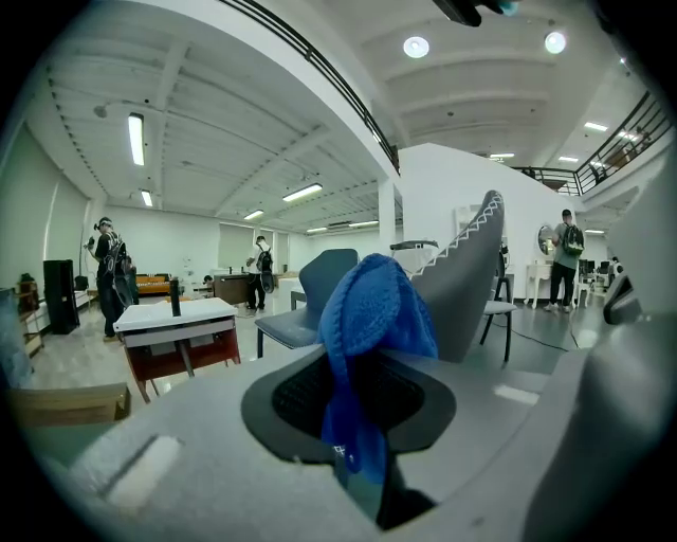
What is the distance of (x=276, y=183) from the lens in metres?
3.327

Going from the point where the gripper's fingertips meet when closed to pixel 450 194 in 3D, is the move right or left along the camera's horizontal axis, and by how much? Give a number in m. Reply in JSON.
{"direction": "right", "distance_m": 2.323}

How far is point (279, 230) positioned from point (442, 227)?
522.7 centimetres

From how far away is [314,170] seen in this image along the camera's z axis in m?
2.920

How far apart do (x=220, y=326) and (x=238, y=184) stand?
150.62 inches

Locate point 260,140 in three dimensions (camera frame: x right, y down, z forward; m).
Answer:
(-1.210, -1.956, 1.903)

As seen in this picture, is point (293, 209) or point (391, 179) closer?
point (391, 179)

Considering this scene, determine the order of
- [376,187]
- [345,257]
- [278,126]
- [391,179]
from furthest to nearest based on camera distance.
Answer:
[376,187] > [391,179] > [278,126] > [345,257]

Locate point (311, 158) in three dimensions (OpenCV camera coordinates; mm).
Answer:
(-511, -1968, 2505)

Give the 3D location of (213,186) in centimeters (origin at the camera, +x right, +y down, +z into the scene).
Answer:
(-310.0, -199.3, 304.7)

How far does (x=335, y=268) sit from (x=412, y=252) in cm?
103.4

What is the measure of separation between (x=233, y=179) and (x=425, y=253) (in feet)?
13.087

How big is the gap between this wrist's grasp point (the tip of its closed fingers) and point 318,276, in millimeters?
878

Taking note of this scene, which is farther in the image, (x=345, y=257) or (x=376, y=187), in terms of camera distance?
(x=376, y=187)

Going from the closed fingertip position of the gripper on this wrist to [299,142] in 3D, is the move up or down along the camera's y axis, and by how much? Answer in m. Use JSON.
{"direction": "up", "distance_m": 1.944}

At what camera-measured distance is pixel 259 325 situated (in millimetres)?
718

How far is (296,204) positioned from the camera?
4.703m

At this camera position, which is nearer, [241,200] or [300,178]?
[300,178]

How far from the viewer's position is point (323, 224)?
5751mm

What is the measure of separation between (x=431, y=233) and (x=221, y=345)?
12.247ft

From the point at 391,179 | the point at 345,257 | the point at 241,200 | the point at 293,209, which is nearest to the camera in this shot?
the point at 345,257

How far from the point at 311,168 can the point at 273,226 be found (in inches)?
132.48

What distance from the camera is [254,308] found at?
340.5 cm

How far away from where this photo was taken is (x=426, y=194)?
10.218 ft

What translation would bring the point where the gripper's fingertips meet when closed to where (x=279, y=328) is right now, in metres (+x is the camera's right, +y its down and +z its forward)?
(-0.287, 0.226, 0.578)

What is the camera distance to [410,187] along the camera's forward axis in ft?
10.878

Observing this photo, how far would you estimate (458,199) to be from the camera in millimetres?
2733
